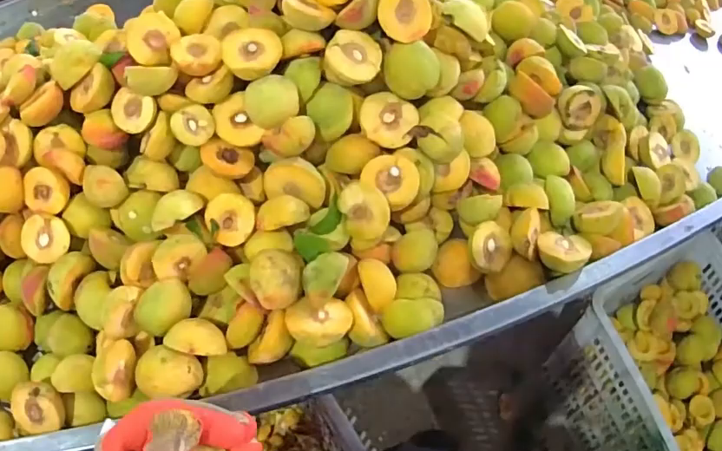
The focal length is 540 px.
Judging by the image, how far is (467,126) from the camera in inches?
24.11

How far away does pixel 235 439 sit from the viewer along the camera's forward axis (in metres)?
0.346

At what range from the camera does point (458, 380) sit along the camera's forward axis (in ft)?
3.197

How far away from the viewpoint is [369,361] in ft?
1.715

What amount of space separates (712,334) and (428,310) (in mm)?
664

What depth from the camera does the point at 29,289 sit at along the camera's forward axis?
523 millimetres

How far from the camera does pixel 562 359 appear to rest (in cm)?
88.2

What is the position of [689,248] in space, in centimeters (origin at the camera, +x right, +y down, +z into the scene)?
(63.8, 4.5, 88.6)

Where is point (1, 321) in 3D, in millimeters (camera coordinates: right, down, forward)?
(-415, 118, 517)

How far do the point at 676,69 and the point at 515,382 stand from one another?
0.724 m

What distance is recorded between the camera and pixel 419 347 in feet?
1.775

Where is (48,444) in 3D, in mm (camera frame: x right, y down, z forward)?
(-308, 231, 445)

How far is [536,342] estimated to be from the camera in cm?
102.0

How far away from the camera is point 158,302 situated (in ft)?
1.701
